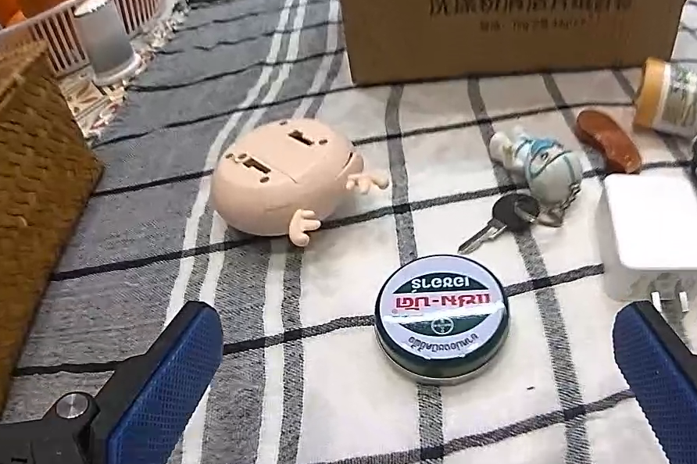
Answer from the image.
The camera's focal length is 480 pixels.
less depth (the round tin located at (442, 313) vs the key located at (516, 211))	The round tin.
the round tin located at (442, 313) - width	5 centimetres.
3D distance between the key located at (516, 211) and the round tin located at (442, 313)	7 centimetres.
